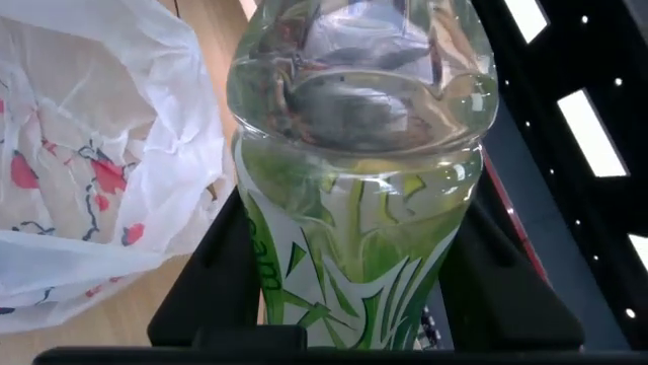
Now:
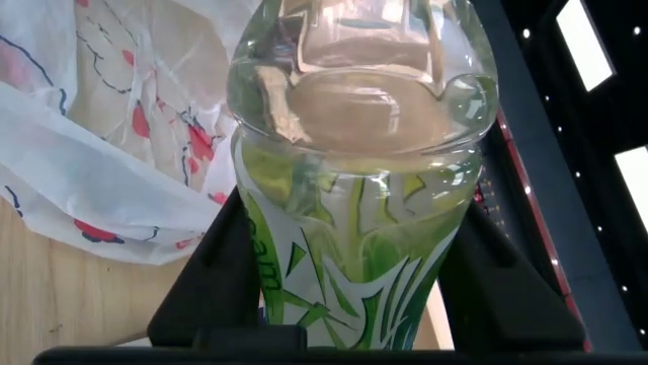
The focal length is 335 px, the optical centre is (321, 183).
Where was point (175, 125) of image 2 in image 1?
[72, 164]
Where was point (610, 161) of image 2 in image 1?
[552, 109]
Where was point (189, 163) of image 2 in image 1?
[96, 201]
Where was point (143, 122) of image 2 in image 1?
[26, 172]
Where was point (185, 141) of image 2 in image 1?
[89, 178]
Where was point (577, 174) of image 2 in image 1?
[525, 125]
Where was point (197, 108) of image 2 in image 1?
[102, 139]
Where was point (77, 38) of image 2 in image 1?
out of view
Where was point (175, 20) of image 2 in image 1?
[56, 50]
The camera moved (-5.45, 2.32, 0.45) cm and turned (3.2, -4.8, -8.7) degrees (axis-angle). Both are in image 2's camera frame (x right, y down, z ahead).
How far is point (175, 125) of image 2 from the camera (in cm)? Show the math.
Match in image 1: (72, 164)
Lens distortion: small
With the camera's turn undone = (72, 164) rotated by (-3.2, 4.8, 8.7) degrees = (118, 150)
Shift in x = 118 − 175 = -57 px
Pixels from centre = 118 − 321 = -203 px
Depth = (focal length × move right − pixels from centre × move ahead) ÷ shift = (335 × (-5.45) − (-203) × 0.45) ÷ (-57) = (-1825.75 − (-91.35)) ÷ (-57) = -1734.4 ÷ (-57) = 30.4 cm
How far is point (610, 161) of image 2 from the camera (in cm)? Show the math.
Match in image 1: (552, 109)
Lens distortion: small
With the camera's turn undone = (552, 109) rotated by (-3.2, 4.8, 8.7) degrees = (602, 164)
Shift in x = 602 − 610 = -8 px, too small to triangulate
Estimated depth ≈ 255.9 cm
